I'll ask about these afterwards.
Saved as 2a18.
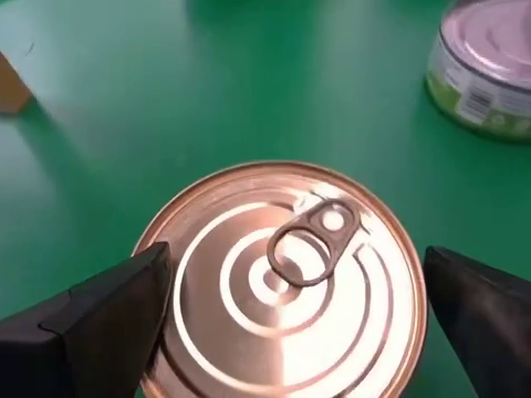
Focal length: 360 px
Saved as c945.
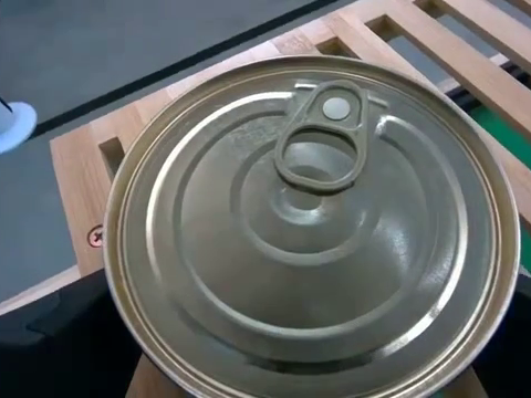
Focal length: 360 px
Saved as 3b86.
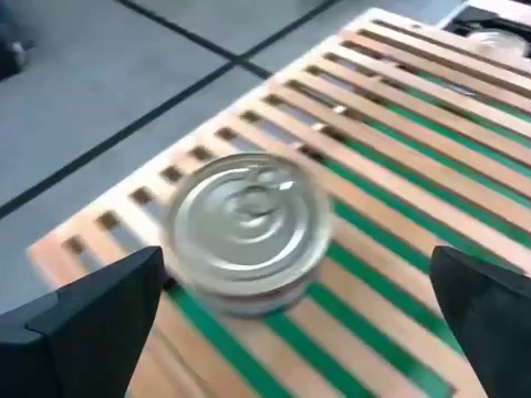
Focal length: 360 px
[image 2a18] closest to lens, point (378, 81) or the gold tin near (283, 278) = gold tin near (283, 278)
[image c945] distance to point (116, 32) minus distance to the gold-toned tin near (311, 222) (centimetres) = 180.5
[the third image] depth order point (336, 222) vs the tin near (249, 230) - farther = point (336, 222)
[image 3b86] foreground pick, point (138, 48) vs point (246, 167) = point (246, 167)
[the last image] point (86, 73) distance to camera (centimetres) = 219.4
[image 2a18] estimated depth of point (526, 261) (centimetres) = 12.0
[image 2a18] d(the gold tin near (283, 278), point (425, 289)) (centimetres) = 3.7
